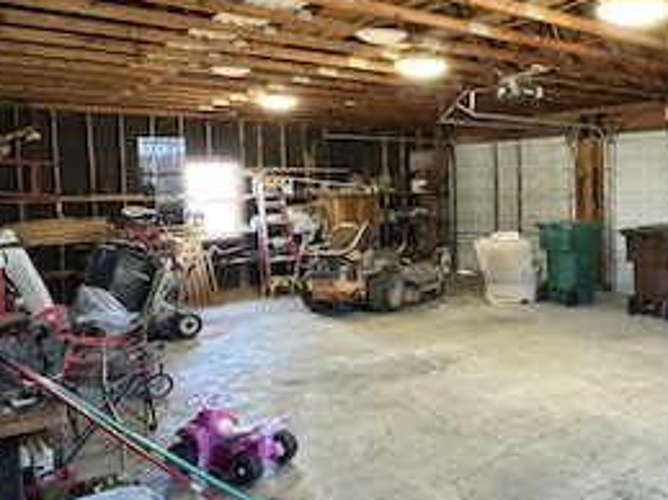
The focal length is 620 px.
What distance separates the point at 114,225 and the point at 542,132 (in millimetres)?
6843

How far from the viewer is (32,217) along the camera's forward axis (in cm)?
1030

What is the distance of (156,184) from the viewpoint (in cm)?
1080

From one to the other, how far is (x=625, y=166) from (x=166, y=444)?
743 centimetres

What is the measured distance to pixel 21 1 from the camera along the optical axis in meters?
4.57

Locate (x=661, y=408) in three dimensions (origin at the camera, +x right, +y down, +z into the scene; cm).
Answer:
(234, 114, 402)

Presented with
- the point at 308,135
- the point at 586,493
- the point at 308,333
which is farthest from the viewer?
the point at 308,135

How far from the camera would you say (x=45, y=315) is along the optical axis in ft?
14.0

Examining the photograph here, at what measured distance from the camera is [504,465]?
11.3 feet

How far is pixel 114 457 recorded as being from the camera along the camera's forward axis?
420cm

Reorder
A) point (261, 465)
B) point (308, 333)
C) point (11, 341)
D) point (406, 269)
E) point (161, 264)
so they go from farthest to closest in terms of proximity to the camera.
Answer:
1. point (406, 269)
2. point (308, 333)
3. point (161, 264)
4. point (11, 341)
5. point (261, 465)

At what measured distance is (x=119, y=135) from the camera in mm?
10543

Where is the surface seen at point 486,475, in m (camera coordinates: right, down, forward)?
(0.87, 1.24, 3.36)

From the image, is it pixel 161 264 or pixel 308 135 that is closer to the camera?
pixel 161 264

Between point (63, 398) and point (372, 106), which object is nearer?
point (63, 398)

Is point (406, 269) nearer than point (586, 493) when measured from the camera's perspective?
No

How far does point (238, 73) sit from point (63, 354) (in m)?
3.54

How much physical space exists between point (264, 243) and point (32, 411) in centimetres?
747

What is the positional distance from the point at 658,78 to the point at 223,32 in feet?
16.4

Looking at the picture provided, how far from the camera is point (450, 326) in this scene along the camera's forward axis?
7.32m

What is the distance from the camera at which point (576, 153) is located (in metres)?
9.48

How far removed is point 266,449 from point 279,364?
7.91 feet

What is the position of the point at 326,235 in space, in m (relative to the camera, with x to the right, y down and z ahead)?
(0.05, -0.24, 10.09)
